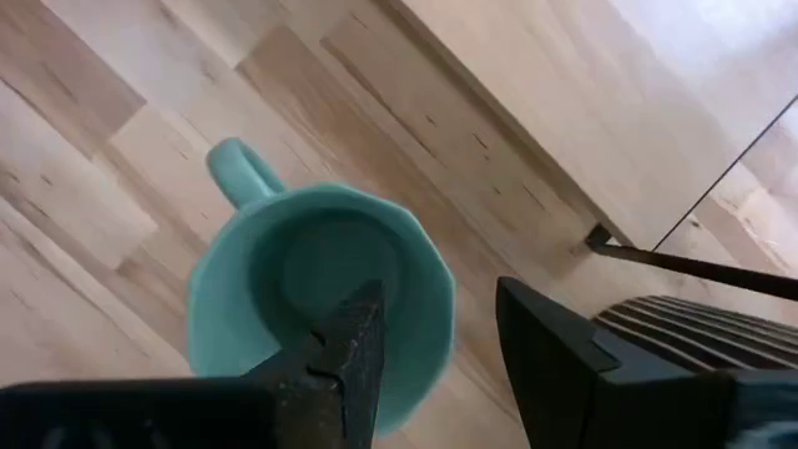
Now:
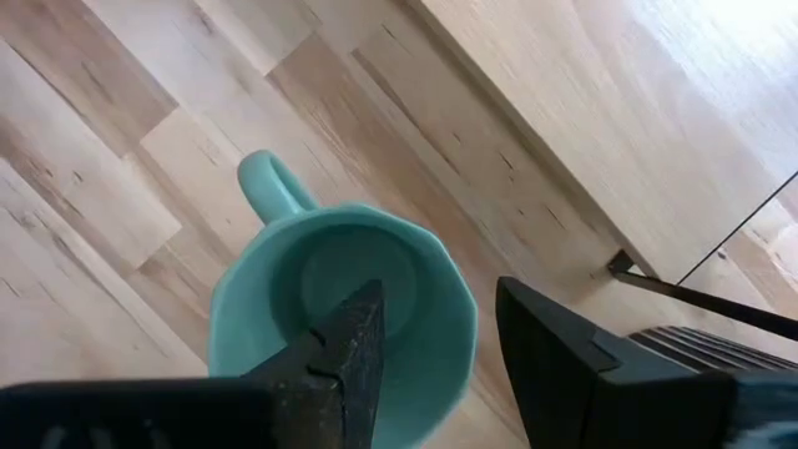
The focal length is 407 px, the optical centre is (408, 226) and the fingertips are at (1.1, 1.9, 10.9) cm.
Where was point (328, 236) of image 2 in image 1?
[306, 221]
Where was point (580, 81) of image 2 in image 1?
[548, 57]
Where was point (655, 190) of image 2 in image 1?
[626, 161]
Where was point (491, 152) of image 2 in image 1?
[466, 134]
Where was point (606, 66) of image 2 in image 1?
[572, 40]
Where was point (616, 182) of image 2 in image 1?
[588, 156]
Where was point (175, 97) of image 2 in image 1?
[142, 94]
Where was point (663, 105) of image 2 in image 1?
[630, 78]
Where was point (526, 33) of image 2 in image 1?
[492, 10]
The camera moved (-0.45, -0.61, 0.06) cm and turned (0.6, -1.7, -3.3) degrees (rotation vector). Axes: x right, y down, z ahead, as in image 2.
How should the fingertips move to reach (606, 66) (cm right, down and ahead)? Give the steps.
Same point in image 1: (572, 40)
Lens distortion: small
Corrected for the turn = (572, 40) rotated by (-0.6, 1.7, 3.3) degrees = (596, 53)
Shift in y = 53 - 66 = -13 px
Pixels from centre = 53 - 226 = -173 px
Depth = (focal length * move down - pixels from centre * move ahead) / shift = (407 * (-0.61) - (-173) * 0.06) / (-13) = (-248.27 - (-10.38)) / (-13) = -237.89 / (-13) = 18.3 cm
Right of the camera = (x - centre x) * depth / focal length = (606 - 408) * 18.3 / 407 = 8.9 cm
Down from the camera = (y - centre y) * depth / focal length = (66 - 226) * 18.3 / 407 = -7.2 cm
From the fingertips = (right, down, depth) - fingertips = (8.9, -7.2, 18.3) - (1.1, 1.9, 10.9) = (7.8, -9.1, 7.4) cm
Would closing now pinch that exact spot? no
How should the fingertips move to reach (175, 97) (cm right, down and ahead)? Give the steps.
Same point in image 1: (142, 94)
Lens distortion: small, but the parallax is too slight for a reliable depth
Estimated depth: about 21.9 cm
Right of the camera: about -12.7 cm
Down from the camera: about -7.0 cm
From the fingertips = (right, down, depth) - fingertips = (-12.7, -7.0, 21.9) - (1.1, 1.9, 10.9) = (-13.8, -8.9, 11.0) cm
Would closing now pinch that exact spot? no
